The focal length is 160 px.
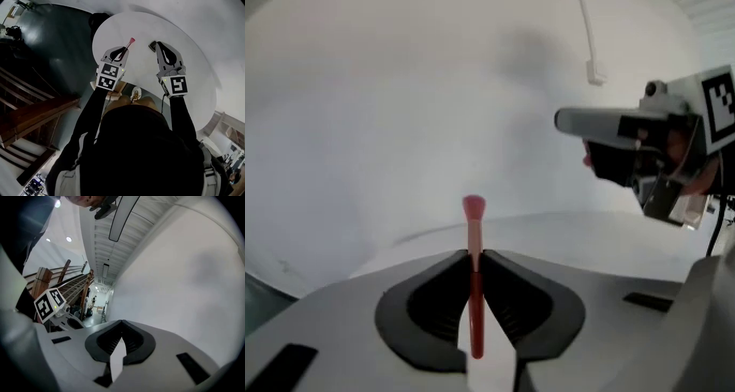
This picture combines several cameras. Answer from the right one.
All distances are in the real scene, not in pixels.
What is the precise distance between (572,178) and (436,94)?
622 mm

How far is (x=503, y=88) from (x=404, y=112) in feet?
1.160

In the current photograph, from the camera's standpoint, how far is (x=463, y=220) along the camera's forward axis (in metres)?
0.627

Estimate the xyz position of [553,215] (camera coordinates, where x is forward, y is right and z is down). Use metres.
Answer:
(0.692, 0.275, 0.090)

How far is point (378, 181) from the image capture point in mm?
513

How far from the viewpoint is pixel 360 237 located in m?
0.571

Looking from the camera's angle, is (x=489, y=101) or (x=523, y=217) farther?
(x=523, y=217)

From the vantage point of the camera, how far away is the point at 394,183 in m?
0.527

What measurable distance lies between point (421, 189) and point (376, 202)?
19.3 cm

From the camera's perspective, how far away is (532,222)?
2.143 feet

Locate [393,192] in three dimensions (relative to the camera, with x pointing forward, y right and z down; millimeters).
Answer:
(537, -354, -7)

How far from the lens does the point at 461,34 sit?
382mm

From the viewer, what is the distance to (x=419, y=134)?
19.11 inches

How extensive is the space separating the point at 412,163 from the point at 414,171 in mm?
28

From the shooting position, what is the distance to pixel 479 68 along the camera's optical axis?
1.438ft

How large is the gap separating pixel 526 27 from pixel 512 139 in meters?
0.441

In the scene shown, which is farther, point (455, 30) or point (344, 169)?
point (344, 169)

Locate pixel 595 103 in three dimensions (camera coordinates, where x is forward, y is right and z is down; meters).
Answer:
(0.547, 0.449, -0.371)

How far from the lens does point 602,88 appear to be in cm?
52.7

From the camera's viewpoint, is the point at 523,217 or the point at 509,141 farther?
the point at 523,217

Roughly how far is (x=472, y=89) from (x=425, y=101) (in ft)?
0.543
